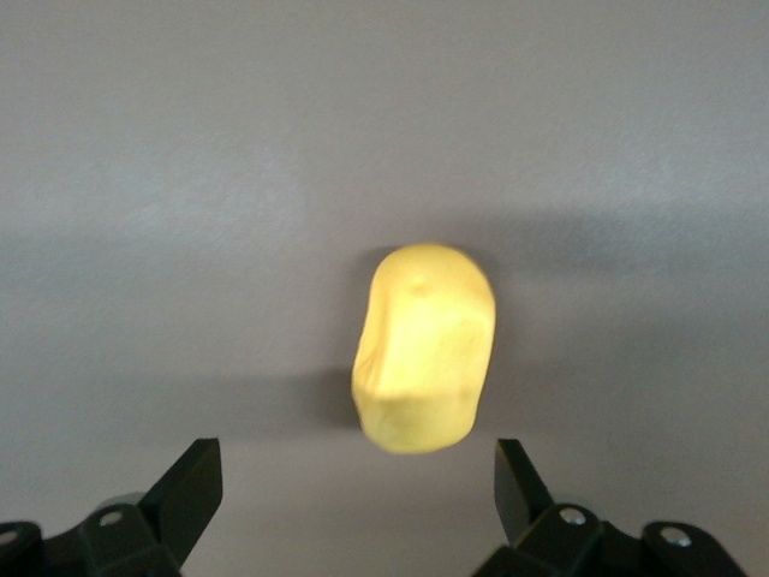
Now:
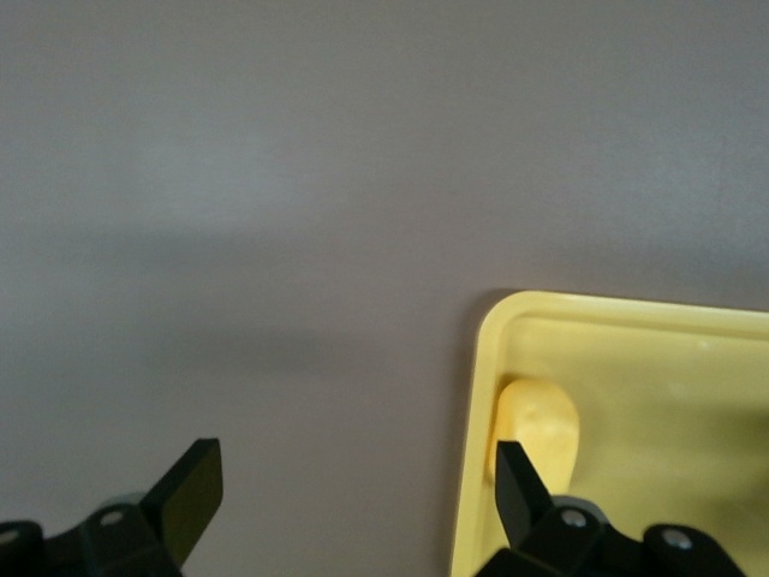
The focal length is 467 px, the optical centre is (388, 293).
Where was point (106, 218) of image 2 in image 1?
[250, 327]
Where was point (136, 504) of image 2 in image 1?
on the gripper
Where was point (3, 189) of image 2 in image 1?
[53, 288]
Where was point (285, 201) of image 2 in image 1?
[573, 285]
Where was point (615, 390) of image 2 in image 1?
out of view
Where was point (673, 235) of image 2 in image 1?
out of view
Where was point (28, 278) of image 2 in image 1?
[102, 434]
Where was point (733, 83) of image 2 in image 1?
out of view
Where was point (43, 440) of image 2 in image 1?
out of view
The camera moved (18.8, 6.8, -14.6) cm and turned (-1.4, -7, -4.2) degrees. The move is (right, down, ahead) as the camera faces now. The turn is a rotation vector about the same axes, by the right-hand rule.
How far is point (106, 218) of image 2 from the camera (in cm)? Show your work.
Same point in image 1: (250, 327)
Lens distortion: small
Without the rotation = (250, 327) rotated by (1.4, 7, 4.2) degrees = (309, 307)
Shift in x = 309 - 106 = 203 px
Pixels from centre = 309 - 388 = -79 px
Depth = (focal length * move right - pixels from centre * move ahead) / shift = (467 * 18.8 - (-79) * (-14.6)) / 203 = (8779.6 - 1153.4) / 203 = 7626.2 / 203 = 37.6 cm
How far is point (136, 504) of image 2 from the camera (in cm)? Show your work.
Same point in image 1: it moves with the camera, so can't triangulate
Depth by eye ≈ 11.7 cm
